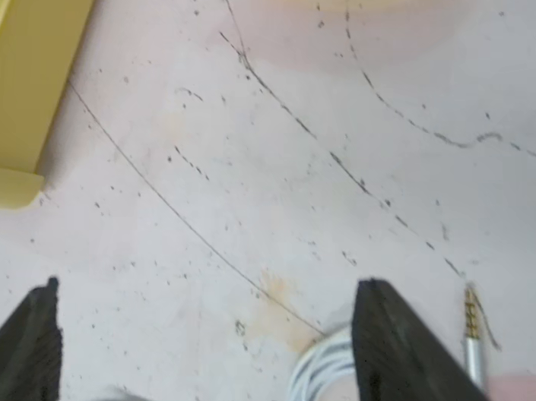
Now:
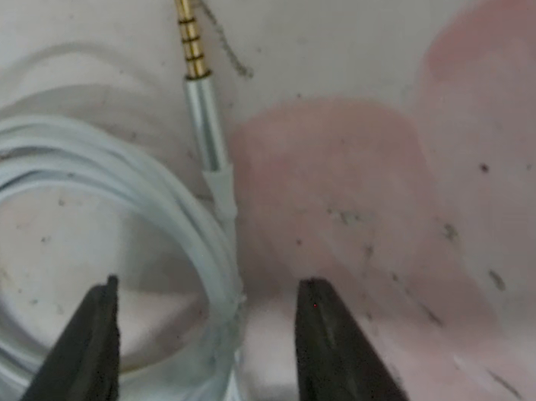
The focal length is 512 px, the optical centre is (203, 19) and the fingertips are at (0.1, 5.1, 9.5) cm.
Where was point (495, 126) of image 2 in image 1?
out of view
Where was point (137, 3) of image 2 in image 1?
[441, 287]
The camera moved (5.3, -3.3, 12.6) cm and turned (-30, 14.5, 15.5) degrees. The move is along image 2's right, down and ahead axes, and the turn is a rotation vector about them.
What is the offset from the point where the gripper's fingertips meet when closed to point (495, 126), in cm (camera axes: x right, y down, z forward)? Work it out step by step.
Same point in image 1: out of view, so can't triangulate
Depth by eye ~ 8.9 cm
Right of the camera ~ 5.1 cm
Down from the camera ~ 1.7 cm
From the fingertips = (right, down, depth) - fingertips = (5.1, 1.7, 8.9) - (0.1, 5.1, 9.5) = (5.0, -3.4, -0.6) cm
Would closing now pinch that exact spot? no
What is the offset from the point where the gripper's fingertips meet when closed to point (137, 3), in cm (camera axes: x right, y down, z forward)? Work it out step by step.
Same point in image 1: (441, 287)
Lens distortion: small
Corrected for the turn = (441, 287) rotated by (30, -14.5, -15.5) degrees = (301, -53)
Parallax in x = 301 - 137 = 164 px
Pixels from centre = 301 - 203 = 98 px
Depth = (focal length * move right - pixels from centre * move ahead) / parallax = (512 * 5.3 - 98 * 12.6) / 164 = (2713.6 - 1234.8) / 164 = 1478.8 / 164 = 9.0 cm
Right of the camera = (x - centre x) * depth / focal length = (137 - 203) * 9.0 / 512 = -1.2 cm
Down from the camera = (y - centre y) * depth / focal length = (3 - 19) * 9.0 / 512 = -0.3 cm
From the fingertips = (right, down, depth) - fingertips = (-1.2, -0.3, 9.0) - (0.1, 5.1, 9.5) = (-1.3, -5.4, -0.5) cm
Would closing now pinch that exact spot? no
